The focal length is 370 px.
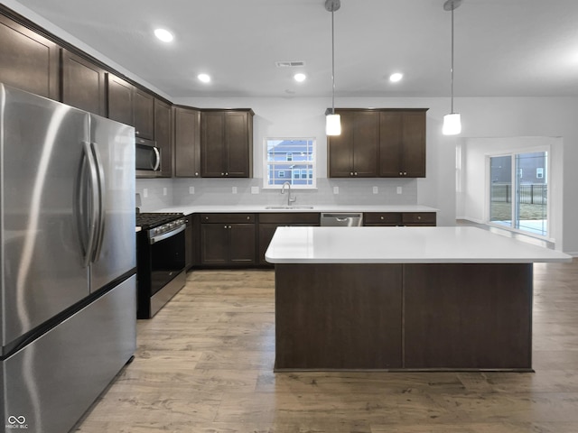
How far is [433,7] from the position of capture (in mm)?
2885

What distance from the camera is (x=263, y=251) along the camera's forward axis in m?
5.18

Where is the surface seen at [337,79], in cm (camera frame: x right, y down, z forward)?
(63, -178, 479)

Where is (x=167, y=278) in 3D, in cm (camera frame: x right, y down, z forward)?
(-127, 65, 386)

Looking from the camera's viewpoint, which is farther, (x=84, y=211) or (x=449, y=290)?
(x=449, y=290)

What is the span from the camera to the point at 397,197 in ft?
19.0

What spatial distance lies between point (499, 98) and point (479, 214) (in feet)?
15.8

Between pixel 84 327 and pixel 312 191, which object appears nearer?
pixel 84 327

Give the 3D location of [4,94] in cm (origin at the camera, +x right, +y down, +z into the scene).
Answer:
(-107, -46, 138)

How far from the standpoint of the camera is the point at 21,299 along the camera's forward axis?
1477 mm

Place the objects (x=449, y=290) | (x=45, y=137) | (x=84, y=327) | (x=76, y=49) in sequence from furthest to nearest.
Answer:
1. (x=76, y=49)
2. (x=449, y=290)
3. (x=84, y=327)
4. (x=45, y=137)

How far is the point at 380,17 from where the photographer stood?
3045mm

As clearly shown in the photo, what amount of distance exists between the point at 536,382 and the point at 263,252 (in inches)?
139

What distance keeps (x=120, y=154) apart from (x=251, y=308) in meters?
1.98

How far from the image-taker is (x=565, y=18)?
309 cm

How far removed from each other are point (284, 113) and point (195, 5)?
9.71ft

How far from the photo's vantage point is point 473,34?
3383mm

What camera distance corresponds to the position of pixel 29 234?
4.98ft

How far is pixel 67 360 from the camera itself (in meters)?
1.77

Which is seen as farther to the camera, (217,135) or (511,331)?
(217,135)

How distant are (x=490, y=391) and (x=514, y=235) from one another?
7.03 metres

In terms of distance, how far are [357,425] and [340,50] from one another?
334 cm

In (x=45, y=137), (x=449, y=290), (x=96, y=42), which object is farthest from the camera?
(x=96, y=42)
